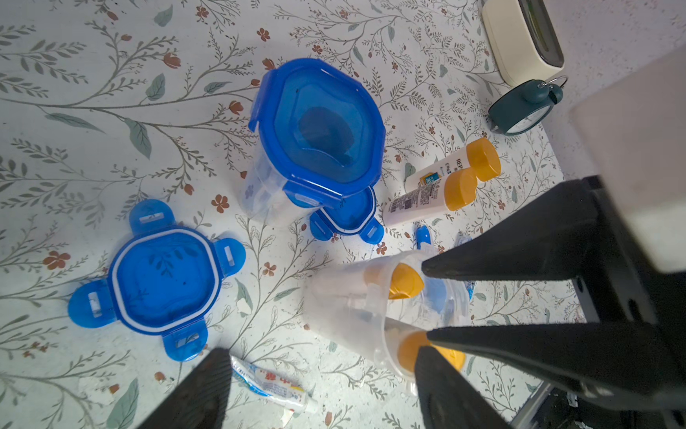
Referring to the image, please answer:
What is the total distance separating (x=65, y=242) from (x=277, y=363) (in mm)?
198

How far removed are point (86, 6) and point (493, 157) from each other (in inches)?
16.62

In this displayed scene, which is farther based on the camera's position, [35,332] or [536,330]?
[35,332]

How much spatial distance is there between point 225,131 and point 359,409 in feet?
1.00

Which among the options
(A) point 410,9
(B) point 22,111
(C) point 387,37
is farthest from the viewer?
(A) point 410,9

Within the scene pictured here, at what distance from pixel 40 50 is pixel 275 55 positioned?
213 mm

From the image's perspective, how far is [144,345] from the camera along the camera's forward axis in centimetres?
20.5

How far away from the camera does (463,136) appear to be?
1.509 feet

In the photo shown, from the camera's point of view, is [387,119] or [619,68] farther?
[619,68]

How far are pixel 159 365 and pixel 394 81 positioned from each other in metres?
0.43

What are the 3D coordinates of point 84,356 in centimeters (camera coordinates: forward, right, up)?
(18.8, -19.3, -9.9)

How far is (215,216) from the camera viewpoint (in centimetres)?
25.1

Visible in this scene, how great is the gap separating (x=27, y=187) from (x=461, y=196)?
0.36 metres

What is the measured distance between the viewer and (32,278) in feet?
0.60

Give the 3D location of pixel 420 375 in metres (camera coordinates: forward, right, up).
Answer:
(0.094, 0.027, -0.053)

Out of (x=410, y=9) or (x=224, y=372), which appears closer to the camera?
(x=224, y=372)

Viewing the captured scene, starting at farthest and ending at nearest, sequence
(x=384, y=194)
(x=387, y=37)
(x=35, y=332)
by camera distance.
(x=387, y=37), (x=384, y=194), (x=35, y=332)

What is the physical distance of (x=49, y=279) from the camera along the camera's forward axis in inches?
7.37

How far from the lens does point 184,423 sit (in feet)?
0.21

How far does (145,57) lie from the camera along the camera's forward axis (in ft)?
0.82

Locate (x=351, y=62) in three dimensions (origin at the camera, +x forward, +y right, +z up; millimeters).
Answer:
(375, 11, 202)

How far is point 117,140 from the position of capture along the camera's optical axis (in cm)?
22.5

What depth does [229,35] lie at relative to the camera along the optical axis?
29.6 cm
